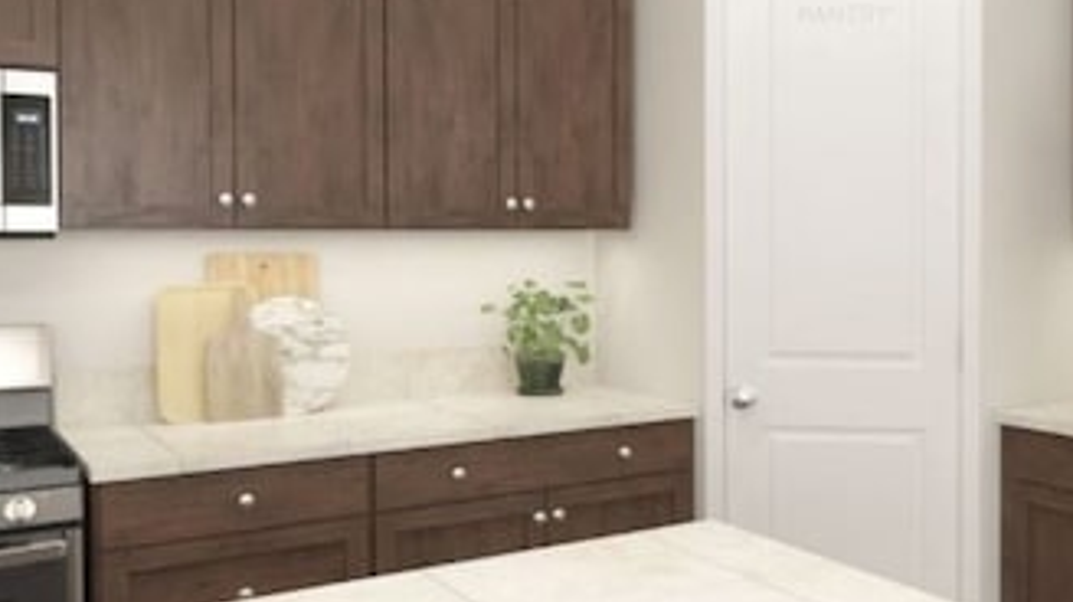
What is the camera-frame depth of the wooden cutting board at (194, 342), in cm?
314.6
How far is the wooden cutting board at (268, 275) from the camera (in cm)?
336.3
